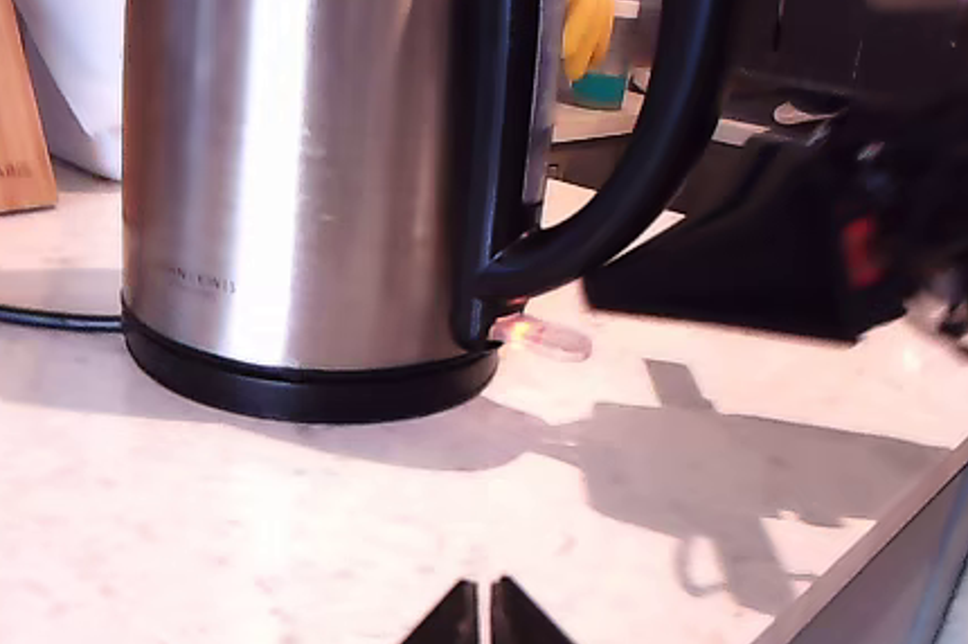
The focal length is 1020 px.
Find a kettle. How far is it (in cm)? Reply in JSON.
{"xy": [347, 10], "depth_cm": 30.4}
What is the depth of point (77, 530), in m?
0.282
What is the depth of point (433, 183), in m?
0.335
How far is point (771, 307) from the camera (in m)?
0.341
